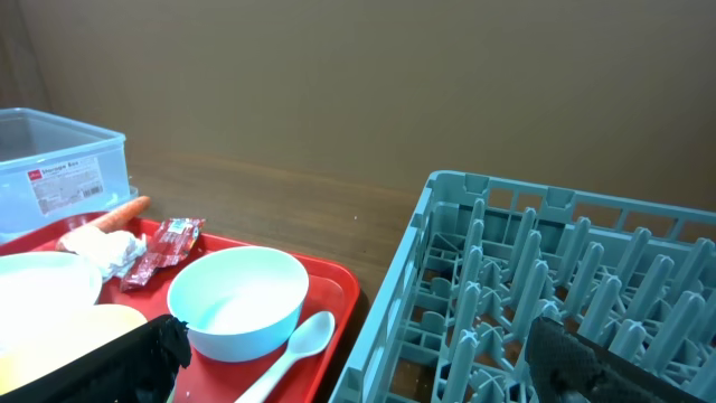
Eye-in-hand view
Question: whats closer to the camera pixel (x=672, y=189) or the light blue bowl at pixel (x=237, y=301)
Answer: the light blue bowl at pixel (x=237, y=301)

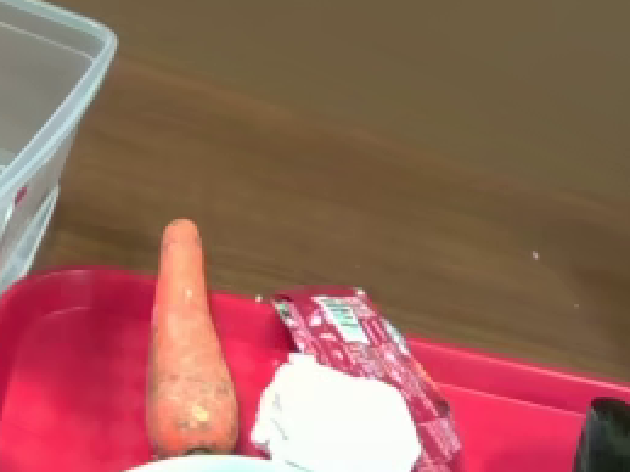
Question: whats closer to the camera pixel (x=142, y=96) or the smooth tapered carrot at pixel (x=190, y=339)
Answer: the smooth tapered carrot at pixel (x=190, y=339)

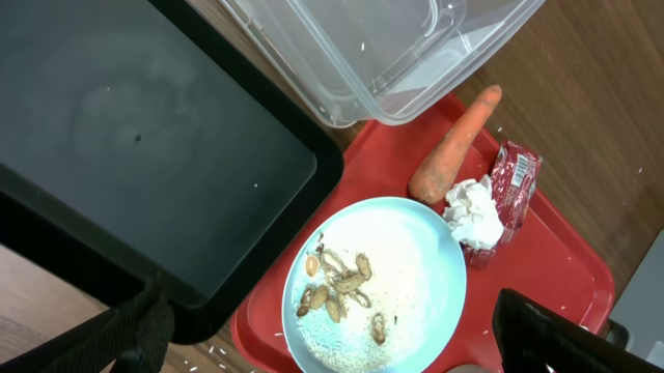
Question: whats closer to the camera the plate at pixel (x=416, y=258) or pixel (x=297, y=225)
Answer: pixel (x=297, y=225)

